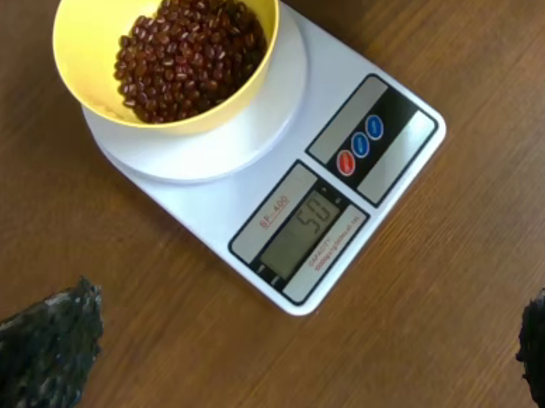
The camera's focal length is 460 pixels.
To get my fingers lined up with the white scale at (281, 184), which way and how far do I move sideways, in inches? Just about 0.9 in to the left.
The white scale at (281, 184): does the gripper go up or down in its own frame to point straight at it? It's down in the gripper's frame.
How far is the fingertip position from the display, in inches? Roughly 7.0 in.
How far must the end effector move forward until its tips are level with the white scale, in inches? 6.6 in from the fingertips.
